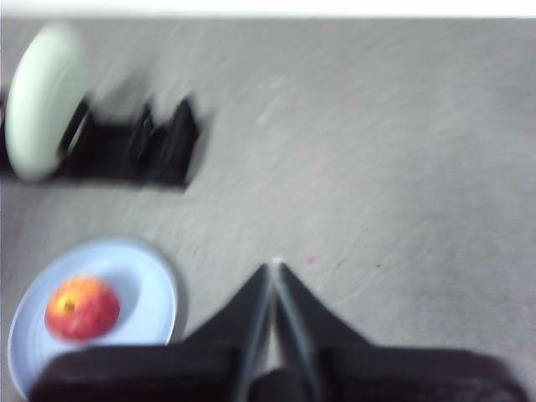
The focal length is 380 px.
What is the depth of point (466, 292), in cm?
47.6
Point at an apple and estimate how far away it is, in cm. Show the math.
Location: (80, 309)
Edge pixels: (82, 276), (82, 342)
Apparent size = 342 - 276 = 66 px
Real size ≈ 7.1 cm
Distance = focal length × real size / apparent size = 380 × 7.1 / 66 = 40.9 cm
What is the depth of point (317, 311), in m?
0.095
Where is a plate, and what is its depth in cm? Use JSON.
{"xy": [146, 293], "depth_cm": 49.0}
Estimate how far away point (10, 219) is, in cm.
55.9
